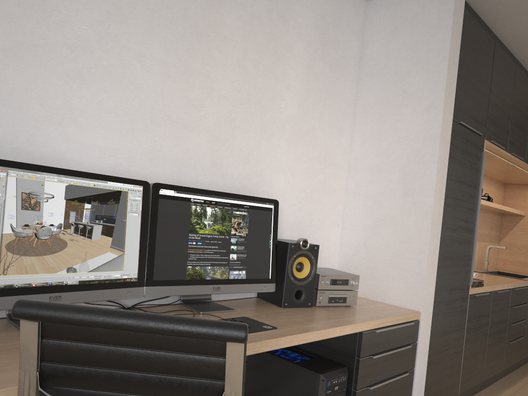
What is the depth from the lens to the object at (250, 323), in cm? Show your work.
Edge pixels: (224, 319), (276, 328)
Physical size across the line of sight: about 21.6 cm
Size in the image = sqrt((276 - 224)^2 + (328 - 319)^2) = 53 px
Focal length: about 460 px
Depth = focal length * physical size / size in the image = 460 * 21.6 / 53 = 187.5 cm
